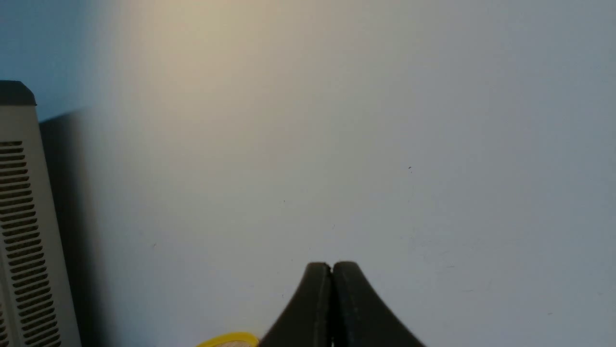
How far is the spot at pixel x=366, y=297 from me, looking through this camera, in metres? Return JSON.
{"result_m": 0.094}
Report the depth value at the spot at pixel x=329, y=288. Measure in metres. Return JSON.
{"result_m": 0.099}
I need the actual distance from the spot at pixel x=362, y=310 to the spot at pixel x=329, y=288, not the on-screen one. Measure in metres. Return JSON.
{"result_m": 0.013}
What's the distance between the spot at pixel x=366, y=297 and the spot at pixel x=354, y=285, in metres? Return JSON.
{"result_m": 0.007}
distance from camera to the spot at pixel x=362, y=310, in metres? Return JSON.
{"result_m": 0.088}
